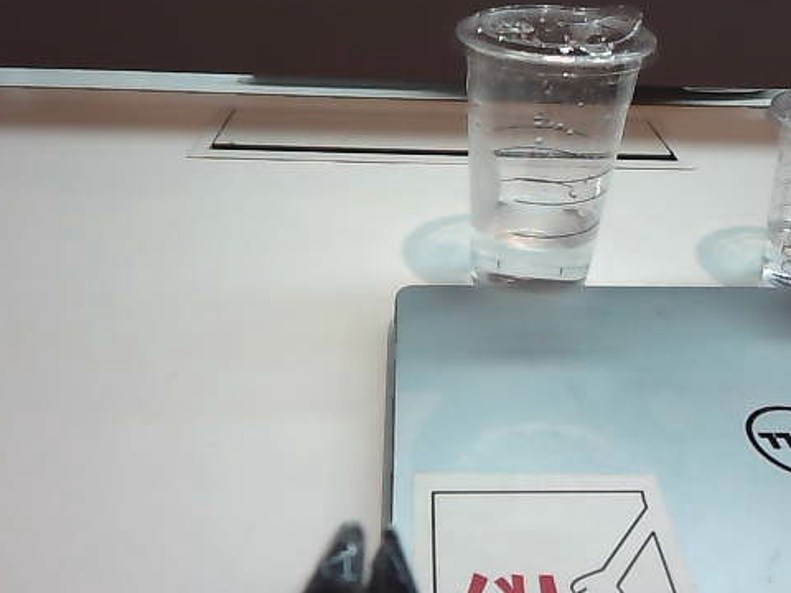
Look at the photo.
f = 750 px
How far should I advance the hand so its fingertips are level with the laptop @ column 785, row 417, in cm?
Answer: about 17.9 cm
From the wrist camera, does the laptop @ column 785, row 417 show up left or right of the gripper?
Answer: right
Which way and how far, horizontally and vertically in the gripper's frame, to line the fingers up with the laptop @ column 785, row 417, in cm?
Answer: 15.1 cm to the right / 13.2 cm down
